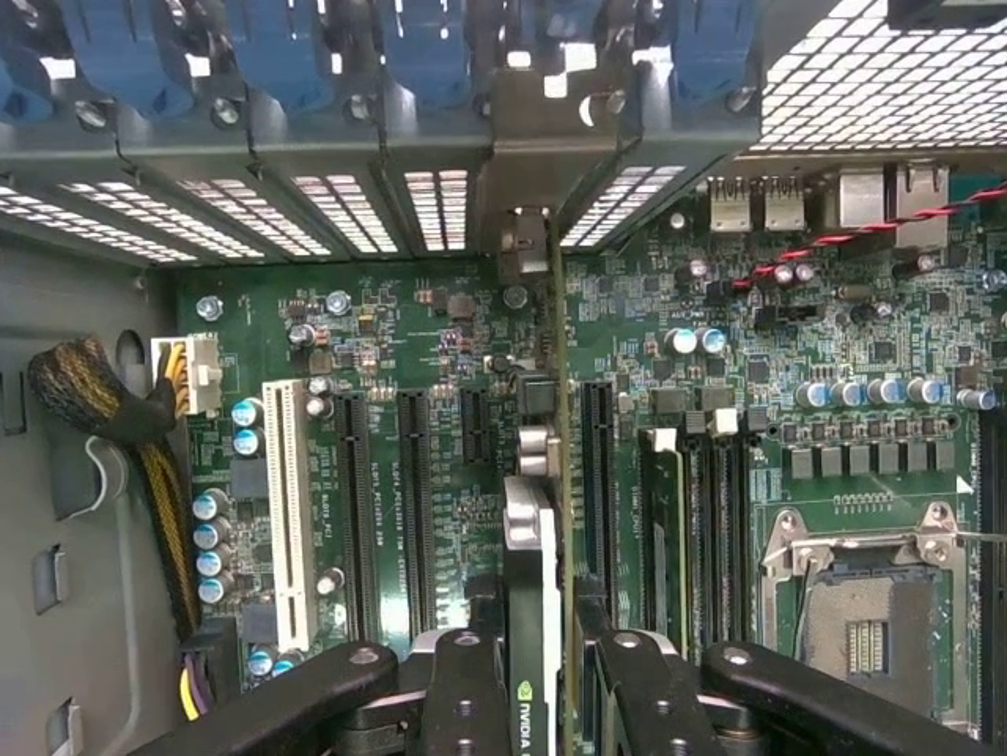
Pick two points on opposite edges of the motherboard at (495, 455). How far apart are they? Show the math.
Actual size: about 27.7 cm
Opposite edges: (189, 443), (980, 474)
Apparent size = sqrt((980 - 189)^2 + (474 - 443)^2) = 792 px
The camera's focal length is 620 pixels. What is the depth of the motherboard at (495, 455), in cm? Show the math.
Depth = focal length * actual size / apparent size = 620 * 27.7 / 792 = 21.7 cm
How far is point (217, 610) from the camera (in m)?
0.205
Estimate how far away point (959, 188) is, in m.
0.204
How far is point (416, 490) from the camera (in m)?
0.207
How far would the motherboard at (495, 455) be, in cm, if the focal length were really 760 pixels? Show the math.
Depth = focal length * actual size / apparent size = 760 * 27.7 / 792 = 26.6 cm
